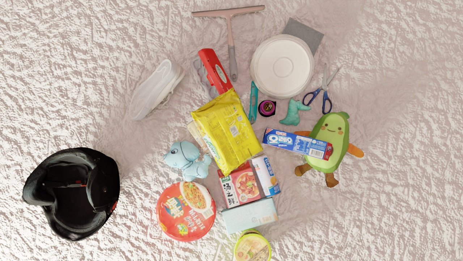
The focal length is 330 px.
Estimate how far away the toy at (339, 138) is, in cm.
105.3
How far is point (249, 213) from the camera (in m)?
1.050
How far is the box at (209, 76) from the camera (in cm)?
108.5
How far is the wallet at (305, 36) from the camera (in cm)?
108.9
